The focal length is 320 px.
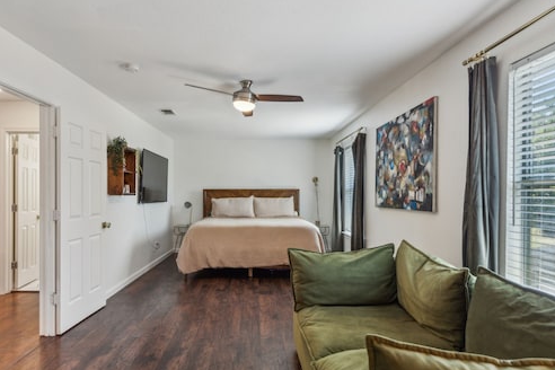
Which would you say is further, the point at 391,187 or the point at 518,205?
the point at 391,187

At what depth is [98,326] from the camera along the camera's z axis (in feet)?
9.11

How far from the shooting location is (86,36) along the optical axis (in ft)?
7.54

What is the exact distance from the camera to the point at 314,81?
11.2 ft

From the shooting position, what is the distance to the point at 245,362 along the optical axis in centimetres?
224

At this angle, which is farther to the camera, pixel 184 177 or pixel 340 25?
pixel 184 177

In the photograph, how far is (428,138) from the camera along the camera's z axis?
296cm

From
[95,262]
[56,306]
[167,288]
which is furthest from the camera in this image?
[167,288]

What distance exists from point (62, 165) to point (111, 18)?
4.46 feet

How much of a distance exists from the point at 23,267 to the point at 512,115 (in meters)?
5.15

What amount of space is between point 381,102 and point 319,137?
105 inches

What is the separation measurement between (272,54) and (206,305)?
2577 millimetres

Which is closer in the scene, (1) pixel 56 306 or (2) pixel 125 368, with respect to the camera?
(2) pixel 125 368

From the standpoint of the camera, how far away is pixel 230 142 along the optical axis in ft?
22.2

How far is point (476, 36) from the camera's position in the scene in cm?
242

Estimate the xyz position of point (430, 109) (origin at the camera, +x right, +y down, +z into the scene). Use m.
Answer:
(1.30, -0.64, 2.94)

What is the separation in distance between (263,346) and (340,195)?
379cm

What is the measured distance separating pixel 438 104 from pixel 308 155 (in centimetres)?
411

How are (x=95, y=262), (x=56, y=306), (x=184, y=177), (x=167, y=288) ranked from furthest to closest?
(x=184, y=177)
(x=167, y=288)
(x=95, y=262)
(x=56, y=306)

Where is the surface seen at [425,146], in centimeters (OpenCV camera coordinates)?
(129, -33, 300)

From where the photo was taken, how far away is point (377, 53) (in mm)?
2768

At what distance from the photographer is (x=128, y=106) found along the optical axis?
4097 mm

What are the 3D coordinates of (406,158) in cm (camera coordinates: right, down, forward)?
(126, -25, 333)
